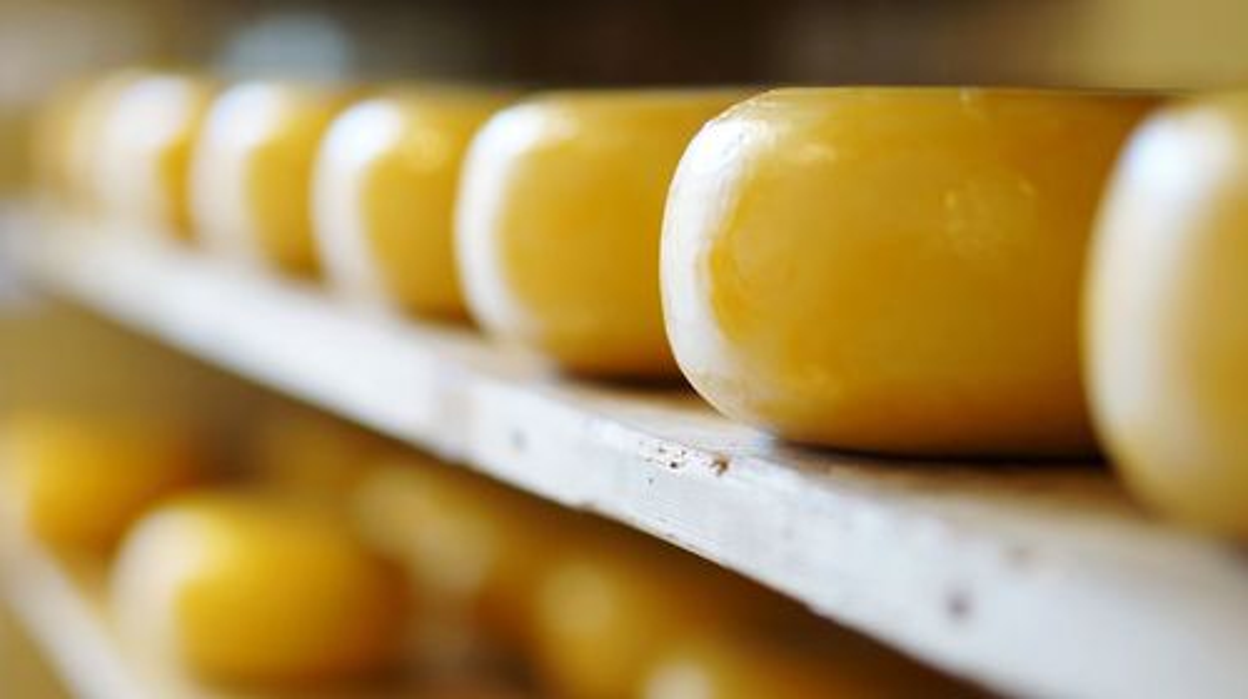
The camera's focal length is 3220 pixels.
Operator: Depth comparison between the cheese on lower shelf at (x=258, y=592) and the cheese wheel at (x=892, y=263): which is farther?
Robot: the cheese on lower shelf
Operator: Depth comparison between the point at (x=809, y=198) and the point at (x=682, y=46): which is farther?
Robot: the point at (x=682, y=46)
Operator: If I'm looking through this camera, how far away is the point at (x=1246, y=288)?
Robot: 1.28 m
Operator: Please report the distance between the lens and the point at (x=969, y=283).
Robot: 1.47 m
